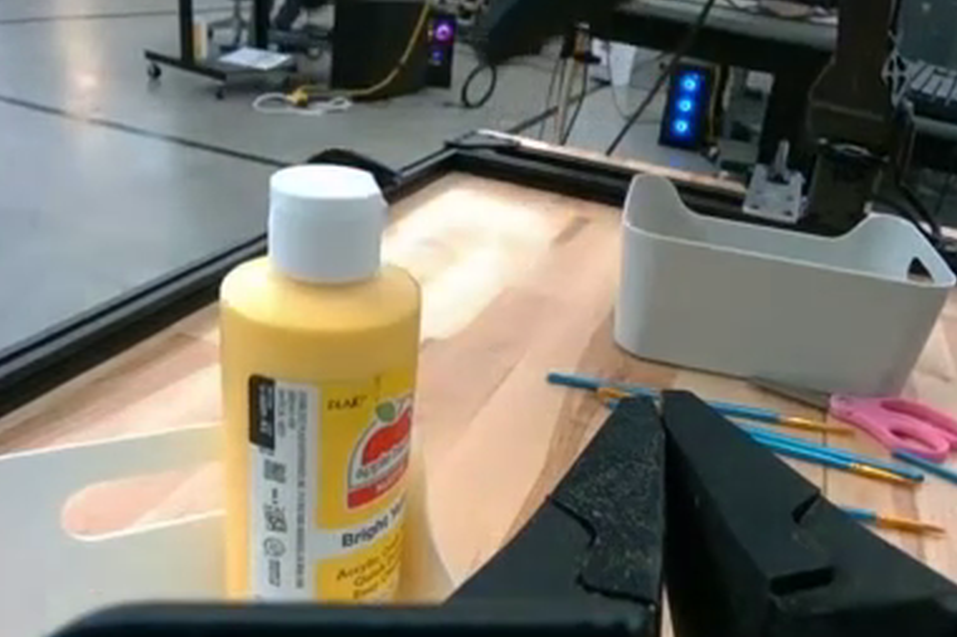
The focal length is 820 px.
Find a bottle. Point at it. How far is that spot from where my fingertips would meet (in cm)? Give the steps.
Where the fingertips would meet: at (651, 428), depth ≈ 11.0 cm
Bottle: at (321, 305), depth ≈ 18.8 cm
Ahead = object depth − fingertip depth = 18.8 − 11.0 = 7.8 cm
Right of the fingertips ≈ -6.9 cm
Down from the fingertips ≈ -1.4 cm
Total distance = √(ahead² + right² + down²) = √(7.8² + (-6.9)² + (-1.4)²) = 10.5 cm
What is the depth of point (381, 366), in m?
0.20
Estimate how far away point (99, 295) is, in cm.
223.9
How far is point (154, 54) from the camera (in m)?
4.52
